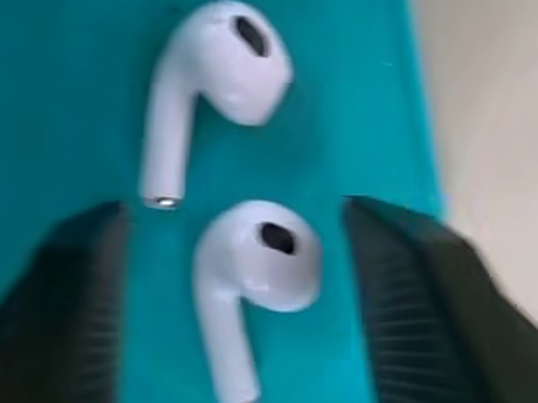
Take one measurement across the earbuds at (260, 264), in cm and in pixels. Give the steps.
True size ≈ 2.8 cm
Edge pixels: (207, 357), (292, 210)
Apparent size = √((292 - 207)² + (357 - 210)²) = 170 px
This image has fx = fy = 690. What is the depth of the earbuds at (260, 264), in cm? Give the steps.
Depth = focal length · true size / apparent size = 690 · 2.8 / 170 = 11.4 cm
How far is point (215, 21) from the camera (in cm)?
10.5
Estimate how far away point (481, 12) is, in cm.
12.3
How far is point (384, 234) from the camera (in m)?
0.084
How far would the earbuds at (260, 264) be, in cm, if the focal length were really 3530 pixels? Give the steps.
Depth = focal length · true size / apparent size = 3530 · 2.8 / 170 = 58.1 cm
